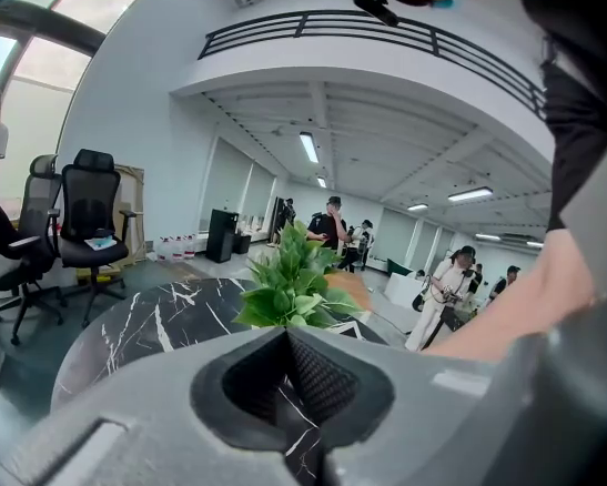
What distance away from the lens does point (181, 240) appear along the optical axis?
8.263 ft

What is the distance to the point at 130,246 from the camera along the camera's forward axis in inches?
59.20

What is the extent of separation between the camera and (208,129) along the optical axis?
7.919ft

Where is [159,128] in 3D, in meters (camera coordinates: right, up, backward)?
(-1.943, 1.629, -1.566)

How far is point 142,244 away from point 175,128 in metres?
1.80

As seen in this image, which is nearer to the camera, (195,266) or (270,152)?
(195,266)

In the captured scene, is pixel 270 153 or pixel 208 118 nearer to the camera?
pixel 208 118

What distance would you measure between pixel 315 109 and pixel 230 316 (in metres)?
2.47

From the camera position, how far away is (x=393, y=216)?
17.677 feet

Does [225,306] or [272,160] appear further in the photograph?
[272,160]

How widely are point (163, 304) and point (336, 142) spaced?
363.7cm

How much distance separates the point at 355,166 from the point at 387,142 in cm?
167.0

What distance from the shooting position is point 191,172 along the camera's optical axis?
2.44 meters

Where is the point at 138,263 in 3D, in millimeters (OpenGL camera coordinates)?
(-2179, -262, -1611)

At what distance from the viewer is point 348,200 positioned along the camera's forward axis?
18.338ft

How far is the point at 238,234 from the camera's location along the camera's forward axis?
13.492 ft

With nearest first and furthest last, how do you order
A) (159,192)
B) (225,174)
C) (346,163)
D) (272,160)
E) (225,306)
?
(225,306)
(159,192)
(225,174)
(346,163)
(272,160)

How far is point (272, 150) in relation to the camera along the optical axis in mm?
4374

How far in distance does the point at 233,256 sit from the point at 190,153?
96.90 inches

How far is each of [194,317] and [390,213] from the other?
6.10 meters

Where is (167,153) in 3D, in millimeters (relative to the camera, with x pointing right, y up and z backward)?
(-1984, 1358, -1853)

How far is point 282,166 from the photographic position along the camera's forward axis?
5.60 meters

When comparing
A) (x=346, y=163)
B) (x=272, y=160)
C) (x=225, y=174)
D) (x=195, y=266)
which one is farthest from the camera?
(x=272, y=160)
